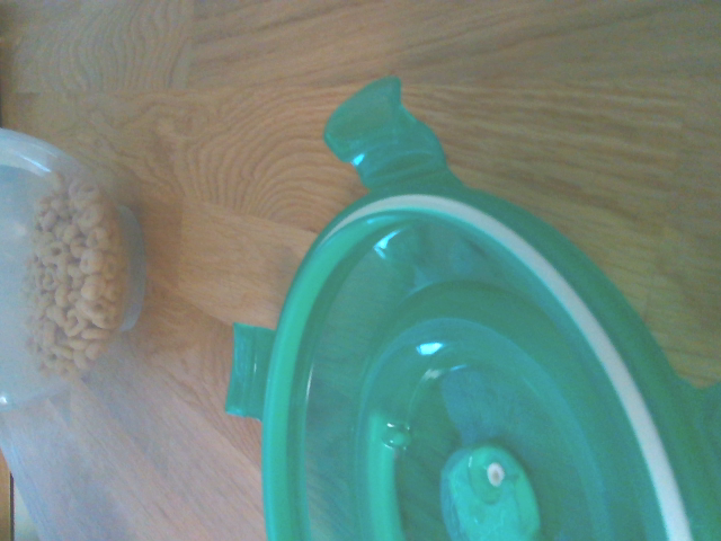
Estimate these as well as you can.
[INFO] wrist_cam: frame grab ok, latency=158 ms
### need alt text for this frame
A green clip-on lid beside a clear container of cereal rings on a wooden surface.

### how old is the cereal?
Can't tell from a photo.

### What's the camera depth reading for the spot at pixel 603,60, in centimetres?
14.5 centimetres.

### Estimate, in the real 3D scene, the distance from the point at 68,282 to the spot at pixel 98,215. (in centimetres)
3.8 centimetres.

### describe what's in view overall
A translucent green lid with flip-out clips and a pale seal lies on a wood-grain surface. To its left, partly cut off, is a clear container holding small ring-shaped cereal.

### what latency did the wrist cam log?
158 ms

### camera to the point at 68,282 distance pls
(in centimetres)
34.8 centimetres.

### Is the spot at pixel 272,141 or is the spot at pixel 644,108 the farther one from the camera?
The spot at pixel 272,141.

